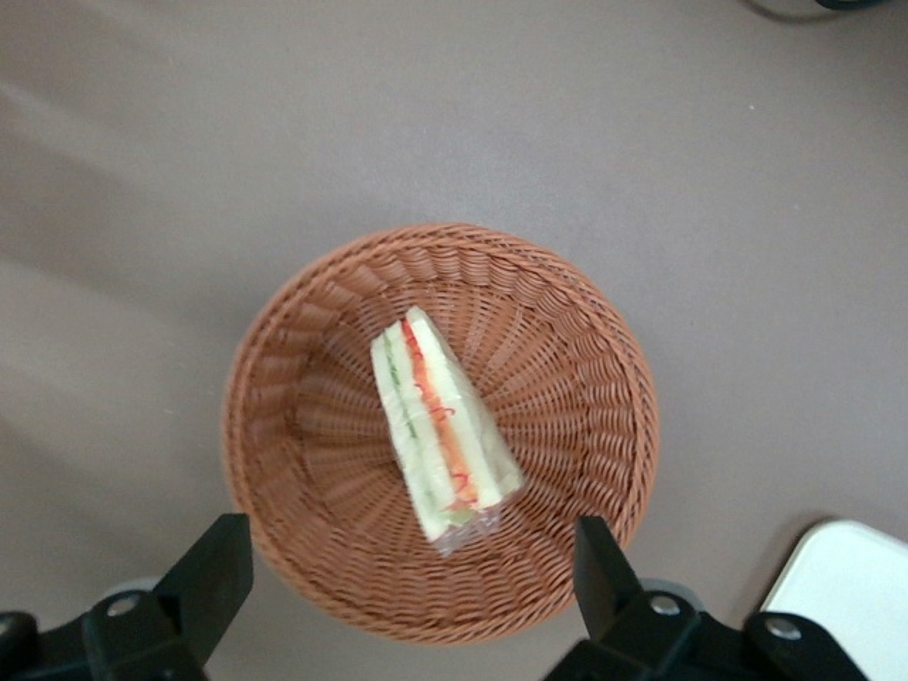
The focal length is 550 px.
Prompt: Horizontally, relative to the sandwich at column 436, row 433, is the basket at column 596, row 424 left or right in the picture?
Response: right

Prompt: Would a 30 cm forward shift leave the gripper's fingertips beyond the sandwich at column 436, row 433?
Response: yes

